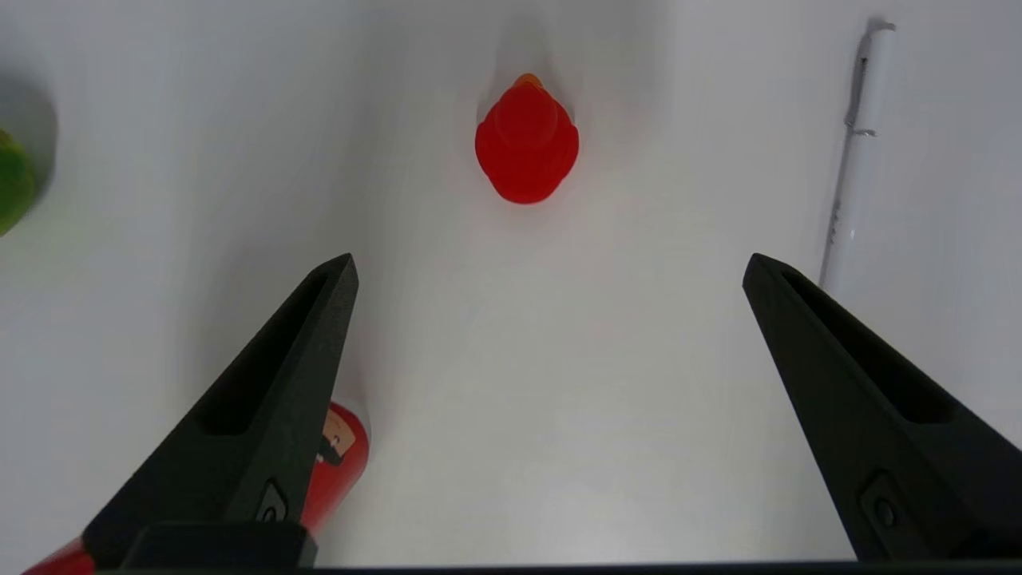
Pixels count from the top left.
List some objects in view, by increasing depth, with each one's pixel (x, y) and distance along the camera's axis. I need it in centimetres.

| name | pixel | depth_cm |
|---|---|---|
| red rubber duck | [527, 144] | 21.6 |
| white pen | [846, 214] | 24.0 |

